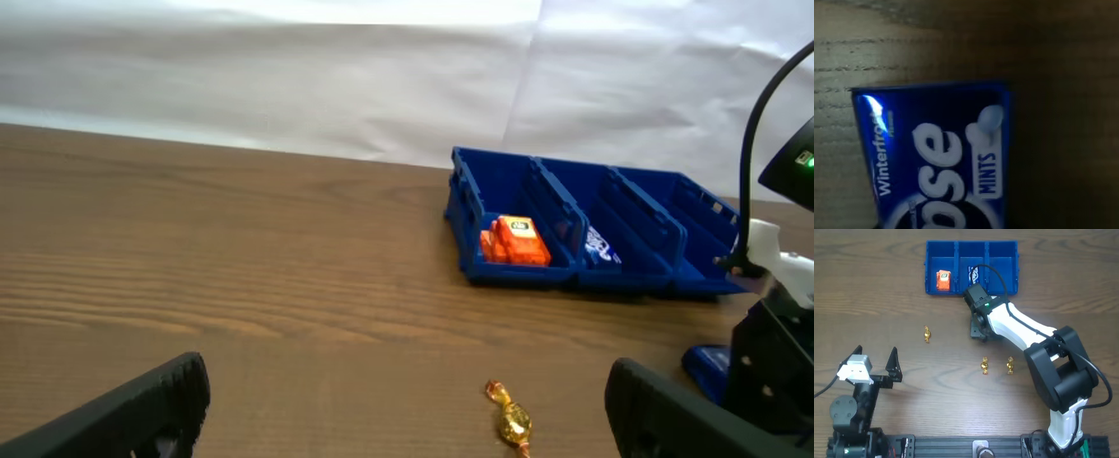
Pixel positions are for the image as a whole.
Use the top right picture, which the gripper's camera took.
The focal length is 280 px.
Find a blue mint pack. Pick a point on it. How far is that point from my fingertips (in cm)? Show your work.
Where the fingertips would meet: pixel (954, 224), depth ~ 9.9 cm
Blue mint pack: pixel (938, 179), depth ~ 6.6 cm
Forward = object depth - fingertip depth = 6.6 - 9.9 = -3.3 cm
Right of the fingertips ~ -0.4 cm
Down from the fingertips ~ -2.1 cm
Distance = sqrt(forward**2 + right**2 + down**2) = sqrt((-3.3)**2 + (-0.4)**2 + (-2.1)**2) = 3.9 cm
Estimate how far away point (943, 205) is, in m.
0.067
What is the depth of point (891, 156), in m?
0.066
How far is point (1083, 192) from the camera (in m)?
0.094
